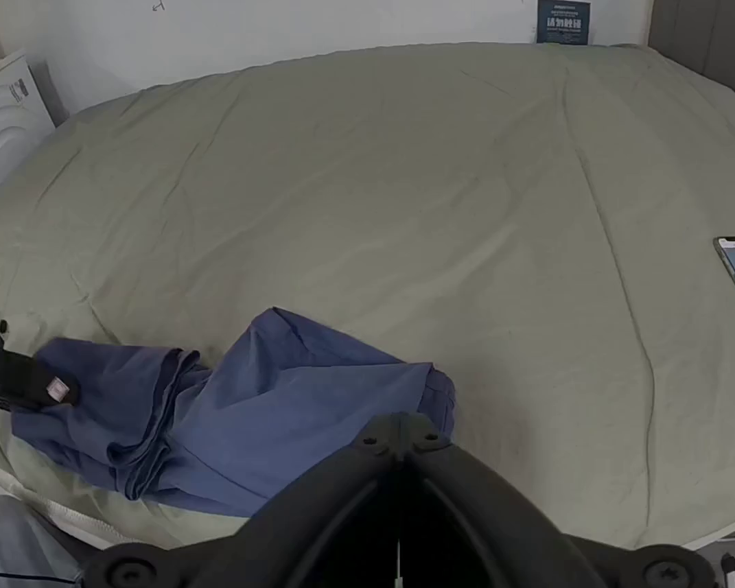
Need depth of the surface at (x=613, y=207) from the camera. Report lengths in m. 0.399 m
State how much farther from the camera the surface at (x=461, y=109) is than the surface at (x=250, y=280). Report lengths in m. 0.187 m
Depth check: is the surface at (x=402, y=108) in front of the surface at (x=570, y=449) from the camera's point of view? no
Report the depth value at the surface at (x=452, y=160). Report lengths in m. 0.499 m
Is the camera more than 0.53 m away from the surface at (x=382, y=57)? yes
